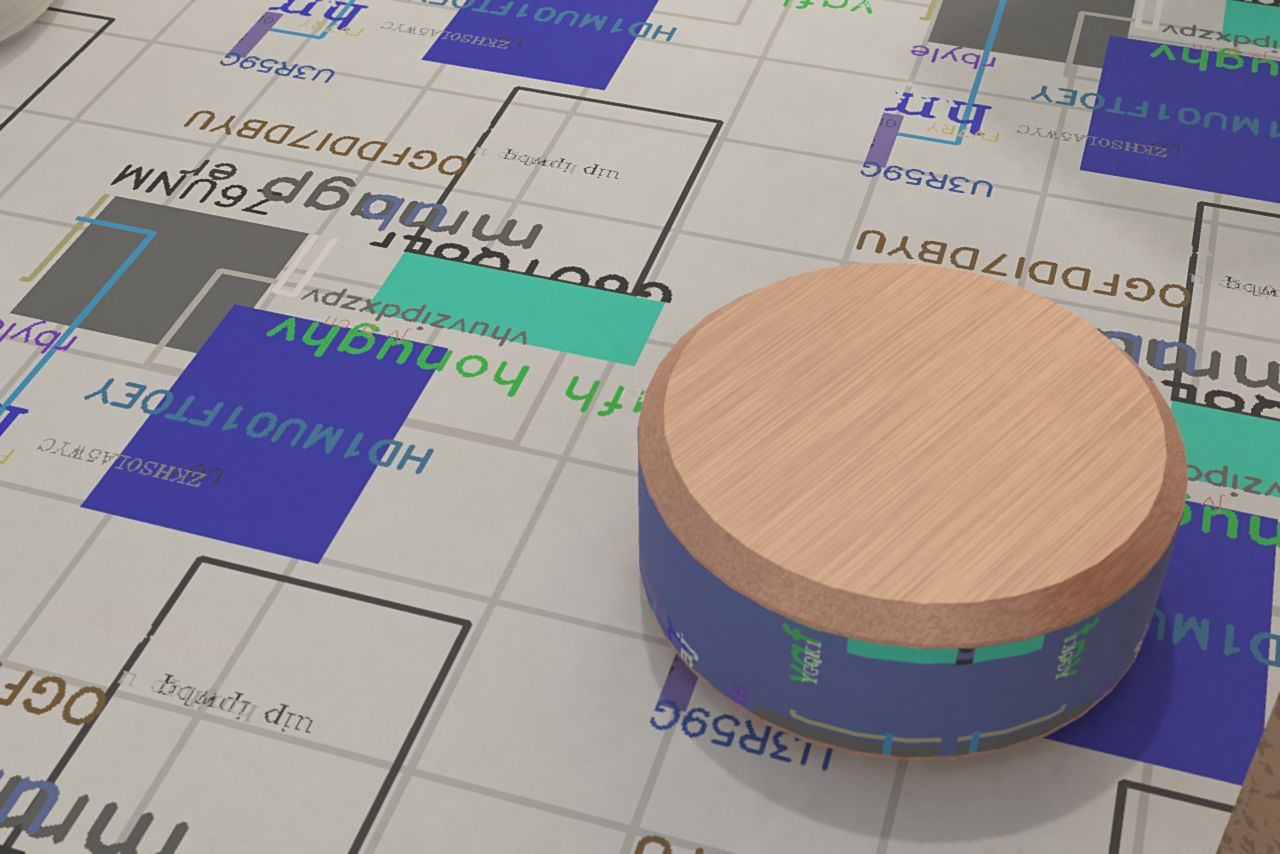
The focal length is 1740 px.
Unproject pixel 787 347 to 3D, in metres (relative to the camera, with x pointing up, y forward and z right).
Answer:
(0.013, 0.281, 0.024)

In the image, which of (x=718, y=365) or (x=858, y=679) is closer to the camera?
(x=858, y=679)

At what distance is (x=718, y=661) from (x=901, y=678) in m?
0.030

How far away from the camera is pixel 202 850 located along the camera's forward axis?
25.4cm

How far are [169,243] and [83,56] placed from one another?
81mm

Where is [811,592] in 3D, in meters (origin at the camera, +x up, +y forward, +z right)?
(-0.023, 0.245, 0.024)

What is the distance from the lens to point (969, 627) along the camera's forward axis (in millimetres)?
241

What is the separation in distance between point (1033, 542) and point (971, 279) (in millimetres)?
61

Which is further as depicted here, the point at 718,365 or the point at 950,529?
the point at 718,365

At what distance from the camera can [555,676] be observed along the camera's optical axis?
0.277 meters

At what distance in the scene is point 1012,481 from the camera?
0.849 ft

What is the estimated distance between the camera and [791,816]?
25.8cm

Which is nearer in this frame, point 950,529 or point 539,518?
point 950,529

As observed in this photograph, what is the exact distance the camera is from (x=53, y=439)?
317mm

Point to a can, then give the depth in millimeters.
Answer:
(905, 509), 255 millimeters

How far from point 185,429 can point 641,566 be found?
0.307 feet

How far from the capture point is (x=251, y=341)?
337 mm

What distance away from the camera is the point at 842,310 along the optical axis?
28.8cm
